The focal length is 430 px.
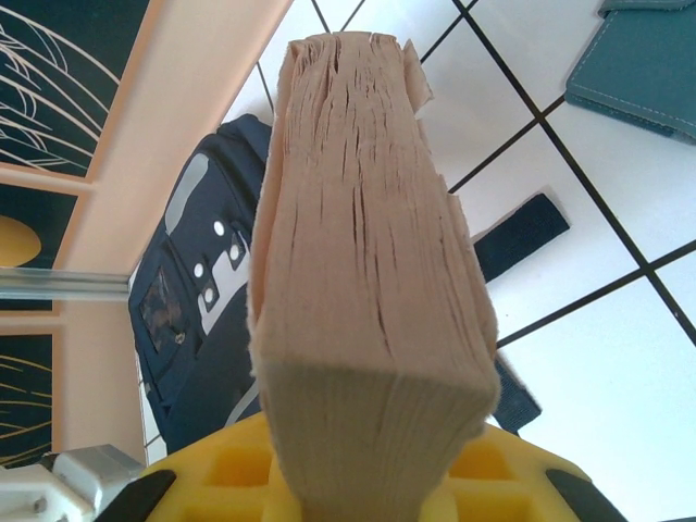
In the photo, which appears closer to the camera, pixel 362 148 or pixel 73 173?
pixel 362 148

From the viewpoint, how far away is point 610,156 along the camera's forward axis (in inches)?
8.37

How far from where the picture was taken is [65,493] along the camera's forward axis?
192mm

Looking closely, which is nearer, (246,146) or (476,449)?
(476,449)

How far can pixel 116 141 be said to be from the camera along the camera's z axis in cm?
57.1

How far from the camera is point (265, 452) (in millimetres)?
68

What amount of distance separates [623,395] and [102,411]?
0.775m

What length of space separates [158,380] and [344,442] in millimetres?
501

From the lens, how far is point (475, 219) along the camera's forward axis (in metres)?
0.266

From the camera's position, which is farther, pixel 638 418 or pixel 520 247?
pixel 520 247

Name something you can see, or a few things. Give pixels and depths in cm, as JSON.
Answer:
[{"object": "book", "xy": [359, 272], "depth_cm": 5.6}]

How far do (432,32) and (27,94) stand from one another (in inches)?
18.13

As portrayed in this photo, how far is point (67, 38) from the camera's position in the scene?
0.446 meters

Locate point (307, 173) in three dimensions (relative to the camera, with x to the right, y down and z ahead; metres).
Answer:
(-0.006, -0.014, 0.066)

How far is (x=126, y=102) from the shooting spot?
0.527 meters

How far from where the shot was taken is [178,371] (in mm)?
449

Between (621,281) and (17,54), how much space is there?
581 mm

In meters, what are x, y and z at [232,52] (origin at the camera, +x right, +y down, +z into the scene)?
(-0.138, -0.254, 0.509)
